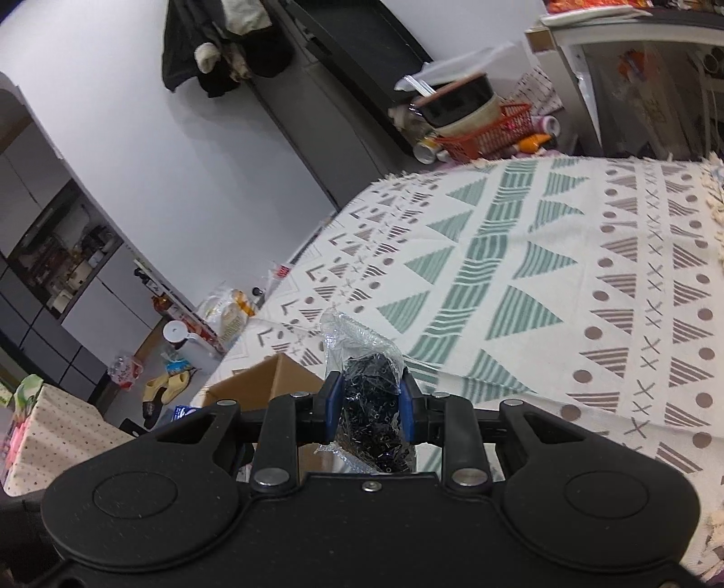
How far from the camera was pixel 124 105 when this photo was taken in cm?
97.4

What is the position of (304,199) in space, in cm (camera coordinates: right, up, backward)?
(-35.9, 52.5, -172.7)

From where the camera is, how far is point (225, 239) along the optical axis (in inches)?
57.20

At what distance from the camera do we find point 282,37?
1031 millimetres

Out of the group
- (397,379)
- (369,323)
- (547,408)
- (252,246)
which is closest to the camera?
(397,379)

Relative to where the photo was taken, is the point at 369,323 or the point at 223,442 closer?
the point at 223,442

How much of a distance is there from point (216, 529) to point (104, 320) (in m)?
2.777

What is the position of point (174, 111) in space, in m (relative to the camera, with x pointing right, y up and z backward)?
(-0.881, 0.834, -1.149)

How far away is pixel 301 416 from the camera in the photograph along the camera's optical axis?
0.094 metres

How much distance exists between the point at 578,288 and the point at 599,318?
45 millimetres

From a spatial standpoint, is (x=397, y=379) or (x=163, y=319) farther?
(x=163, y=319)

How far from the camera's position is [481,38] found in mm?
722

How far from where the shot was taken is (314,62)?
0.724m

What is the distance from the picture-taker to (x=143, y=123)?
1.067 meters

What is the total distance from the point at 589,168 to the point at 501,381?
0.361 metres

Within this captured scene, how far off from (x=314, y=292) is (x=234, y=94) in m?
1.353

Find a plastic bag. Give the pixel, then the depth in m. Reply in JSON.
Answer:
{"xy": [366, 385], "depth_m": 0.128}

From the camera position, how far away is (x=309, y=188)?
1738 mm
